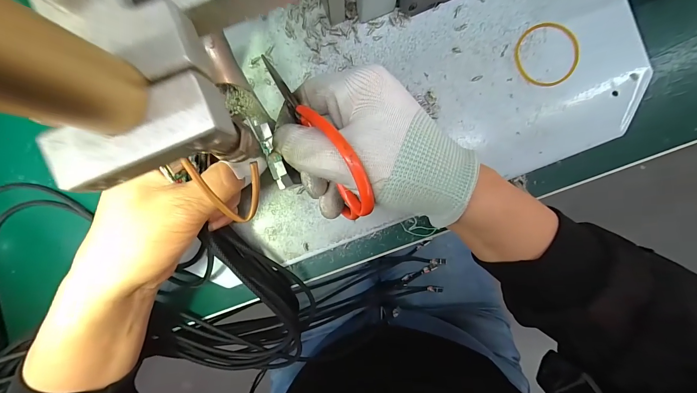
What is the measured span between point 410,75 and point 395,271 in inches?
13.11

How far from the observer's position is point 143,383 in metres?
1.06

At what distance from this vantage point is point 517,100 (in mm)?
234

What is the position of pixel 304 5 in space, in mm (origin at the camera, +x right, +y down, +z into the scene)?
(-34, -146, 236)

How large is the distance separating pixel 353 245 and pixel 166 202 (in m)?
0.14

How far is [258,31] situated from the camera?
239mm

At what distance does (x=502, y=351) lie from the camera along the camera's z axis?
43.3 cm

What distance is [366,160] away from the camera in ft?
0.53

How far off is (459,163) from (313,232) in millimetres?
127

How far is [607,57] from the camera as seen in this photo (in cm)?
23.3

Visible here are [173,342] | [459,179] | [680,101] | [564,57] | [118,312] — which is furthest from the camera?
[680,101]

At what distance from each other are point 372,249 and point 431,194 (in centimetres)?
10.7

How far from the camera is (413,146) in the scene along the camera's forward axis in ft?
0.53

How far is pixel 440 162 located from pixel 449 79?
108 millimetres

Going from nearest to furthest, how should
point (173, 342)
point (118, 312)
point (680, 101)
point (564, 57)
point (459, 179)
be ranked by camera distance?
point (459, 179) < point (118, 312) < point (564, 57) < point (173, 342) < point (680, 101)

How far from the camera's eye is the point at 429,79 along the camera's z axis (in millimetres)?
237

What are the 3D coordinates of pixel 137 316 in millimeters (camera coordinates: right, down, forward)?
(-136, 77, 197)

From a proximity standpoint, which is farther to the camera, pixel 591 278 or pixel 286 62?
pixel 286 62

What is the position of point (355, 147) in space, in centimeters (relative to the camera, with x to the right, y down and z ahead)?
(0.4, -2.6, 16.3)

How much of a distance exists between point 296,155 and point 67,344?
163mm

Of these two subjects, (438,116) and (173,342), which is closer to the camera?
(438,116)

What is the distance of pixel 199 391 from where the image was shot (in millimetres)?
1122

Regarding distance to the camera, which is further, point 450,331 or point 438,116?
point 450,331
